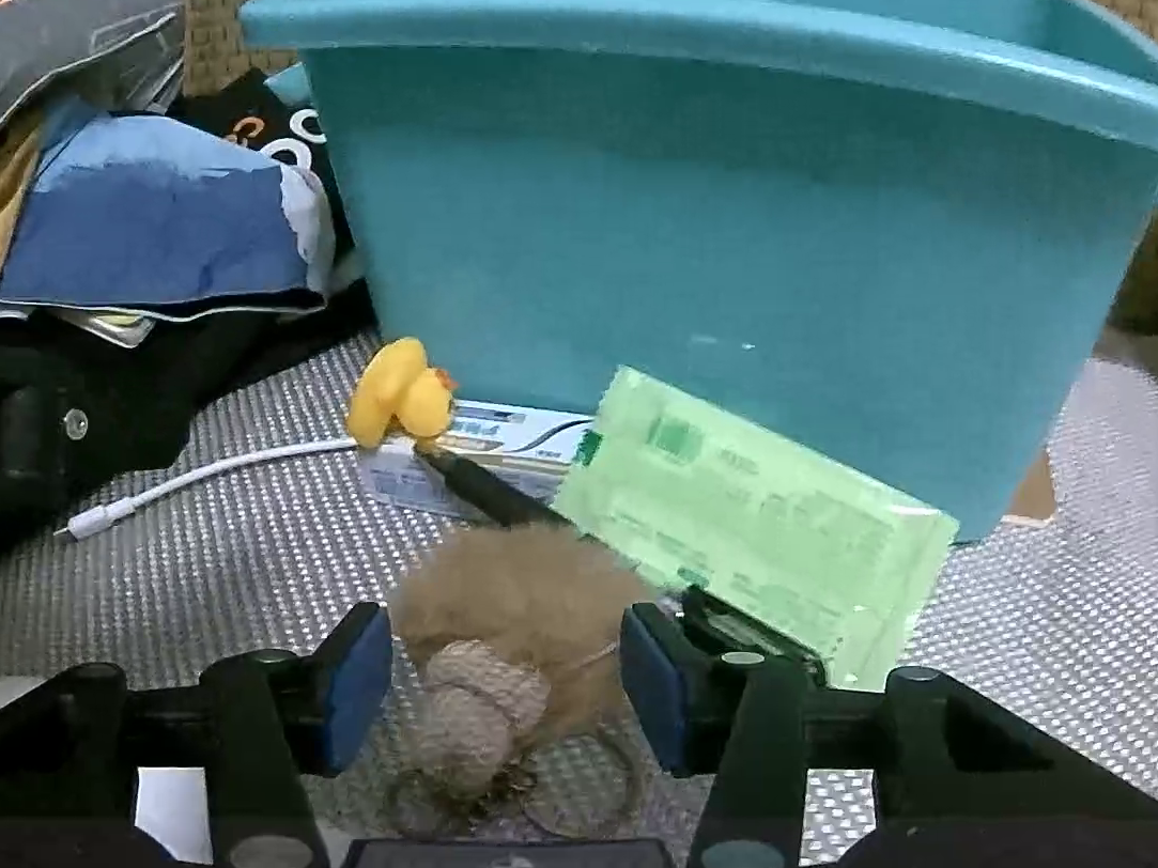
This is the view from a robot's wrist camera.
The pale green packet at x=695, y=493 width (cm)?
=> Roughly 4.5 cm.
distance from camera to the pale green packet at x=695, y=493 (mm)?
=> Roughly 207 mm.
